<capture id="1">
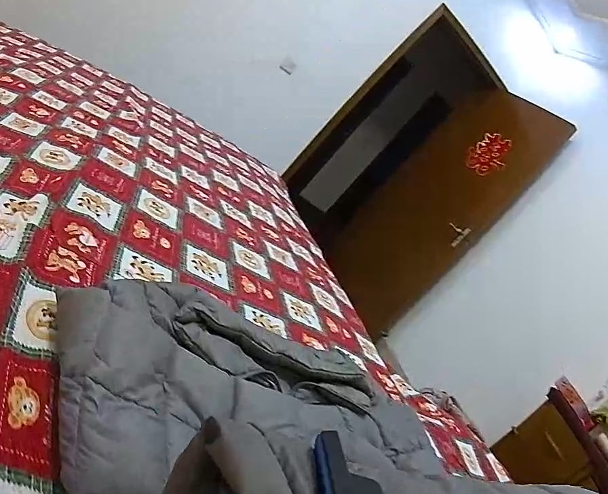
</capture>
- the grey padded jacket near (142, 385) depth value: 0.29 m
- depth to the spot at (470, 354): 2.09 m
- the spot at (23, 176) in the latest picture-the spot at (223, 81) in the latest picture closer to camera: the spot at (23, 176) in the latest picture
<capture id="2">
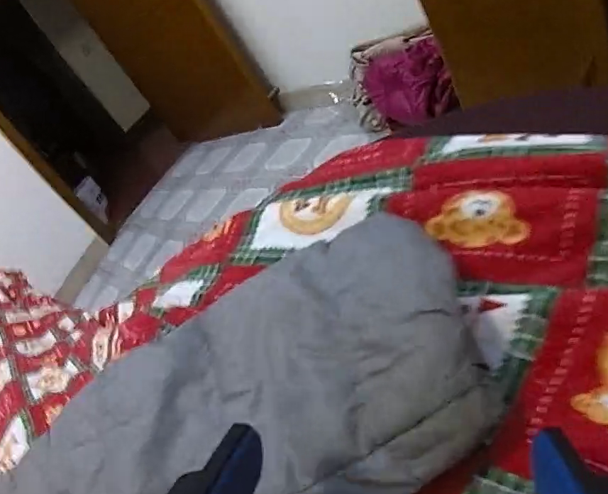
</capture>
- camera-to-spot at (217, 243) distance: 0.28 m
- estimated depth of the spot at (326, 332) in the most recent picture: 0.16 m
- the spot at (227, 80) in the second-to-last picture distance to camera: 2.24 m
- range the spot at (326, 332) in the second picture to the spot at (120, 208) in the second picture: 2.56 m
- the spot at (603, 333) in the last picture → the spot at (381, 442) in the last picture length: 0.08 m
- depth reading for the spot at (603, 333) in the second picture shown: 0.12 m
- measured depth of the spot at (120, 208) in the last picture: 2.44 m
